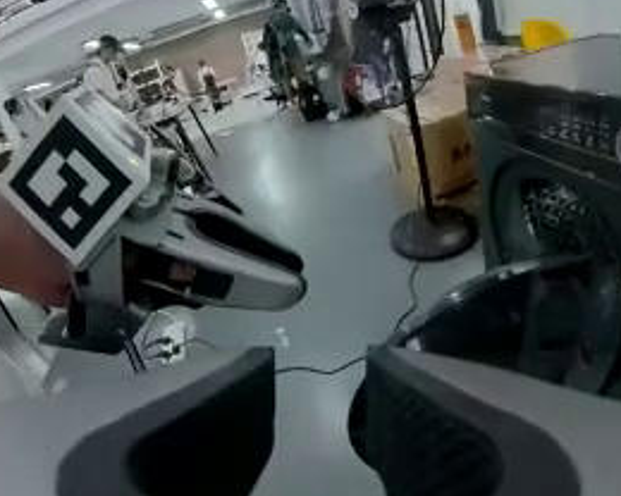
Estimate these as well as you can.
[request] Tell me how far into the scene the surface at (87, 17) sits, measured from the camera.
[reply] About 162.4 in
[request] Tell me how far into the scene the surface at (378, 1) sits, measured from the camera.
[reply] About 42.7 in
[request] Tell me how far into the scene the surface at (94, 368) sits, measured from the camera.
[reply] About 62.2 in
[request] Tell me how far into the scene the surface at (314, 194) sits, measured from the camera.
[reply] About 96.8 in
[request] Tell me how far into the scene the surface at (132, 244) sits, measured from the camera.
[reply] About 7.3 in
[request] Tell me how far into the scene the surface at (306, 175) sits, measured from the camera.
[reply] About 108.9 in
